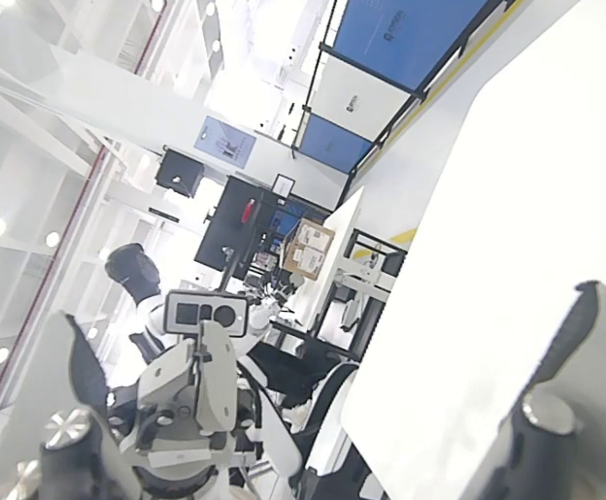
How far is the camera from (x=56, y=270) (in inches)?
273.88

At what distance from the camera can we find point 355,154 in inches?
222.42

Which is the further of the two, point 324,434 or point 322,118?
point 322,118

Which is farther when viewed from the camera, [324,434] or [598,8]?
[324,434]

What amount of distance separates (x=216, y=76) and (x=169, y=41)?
81.1cm

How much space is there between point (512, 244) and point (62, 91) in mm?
5975

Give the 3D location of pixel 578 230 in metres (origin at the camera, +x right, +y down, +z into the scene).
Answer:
(0.214, -0.014, 0.332)

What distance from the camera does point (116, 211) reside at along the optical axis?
23.499ft

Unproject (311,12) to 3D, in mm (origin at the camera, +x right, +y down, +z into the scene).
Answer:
(179, -3302, 6467)

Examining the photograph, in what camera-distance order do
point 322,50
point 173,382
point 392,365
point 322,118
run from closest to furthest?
1. point 173,382
2. point 392,365
3. point 322,50
4. point 322,118

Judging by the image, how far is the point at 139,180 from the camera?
282.06 inches

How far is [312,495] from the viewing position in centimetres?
175.2

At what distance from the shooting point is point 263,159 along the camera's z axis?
5.552 m

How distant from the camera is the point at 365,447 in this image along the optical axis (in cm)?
53.9

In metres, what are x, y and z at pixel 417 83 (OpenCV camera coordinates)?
(1.056, -1.457, 4.019)

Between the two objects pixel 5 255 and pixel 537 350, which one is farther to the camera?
pixel 5 255

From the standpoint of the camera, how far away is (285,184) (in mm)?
5509

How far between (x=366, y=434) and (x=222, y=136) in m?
5.294

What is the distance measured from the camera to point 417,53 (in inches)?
143.90

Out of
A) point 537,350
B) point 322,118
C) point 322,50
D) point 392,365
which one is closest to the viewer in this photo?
point 537,350

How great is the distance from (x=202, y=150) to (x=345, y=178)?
6.033ft

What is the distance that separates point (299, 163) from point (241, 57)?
236.7 centimetres

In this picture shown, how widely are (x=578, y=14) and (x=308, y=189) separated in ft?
16.942
